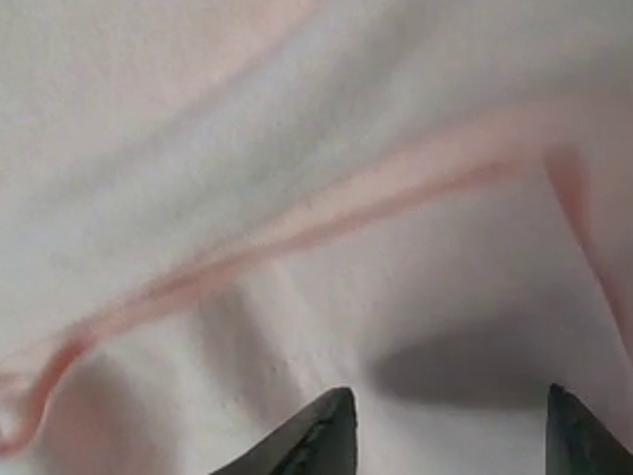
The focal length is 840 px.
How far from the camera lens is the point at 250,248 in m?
0.163

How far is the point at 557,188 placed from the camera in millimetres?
138

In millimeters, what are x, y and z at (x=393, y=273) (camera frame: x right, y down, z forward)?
(14, 7, 155)

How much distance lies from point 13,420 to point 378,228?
0.329 feet

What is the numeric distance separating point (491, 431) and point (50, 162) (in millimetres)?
99

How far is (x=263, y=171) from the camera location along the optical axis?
0.156m

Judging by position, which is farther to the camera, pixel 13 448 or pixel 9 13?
pixel 13 448

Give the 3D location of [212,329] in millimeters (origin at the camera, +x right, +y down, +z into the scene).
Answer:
(-20, 19, 174)

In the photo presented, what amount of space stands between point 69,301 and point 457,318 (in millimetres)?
82

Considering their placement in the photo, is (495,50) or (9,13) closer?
(495,50)

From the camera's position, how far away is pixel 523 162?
13.8 centimetres

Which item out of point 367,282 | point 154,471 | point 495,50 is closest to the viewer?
point 495,50

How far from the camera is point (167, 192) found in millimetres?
165

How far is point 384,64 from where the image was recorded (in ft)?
0.463

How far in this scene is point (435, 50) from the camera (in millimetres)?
137

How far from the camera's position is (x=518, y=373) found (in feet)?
0.501

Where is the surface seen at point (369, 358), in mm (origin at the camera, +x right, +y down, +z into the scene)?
(10, 24, 163)

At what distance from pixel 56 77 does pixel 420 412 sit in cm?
9.1

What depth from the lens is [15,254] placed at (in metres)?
0.184

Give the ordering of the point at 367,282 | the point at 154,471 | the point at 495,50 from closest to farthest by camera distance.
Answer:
the point at 495,50, the point at 367,282, the point at 154,471

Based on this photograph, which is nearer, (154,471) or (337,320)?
(337,320)

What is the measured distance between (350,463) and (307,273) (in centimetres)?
3.7

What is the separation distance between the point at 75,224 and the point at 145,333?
0.083 ft
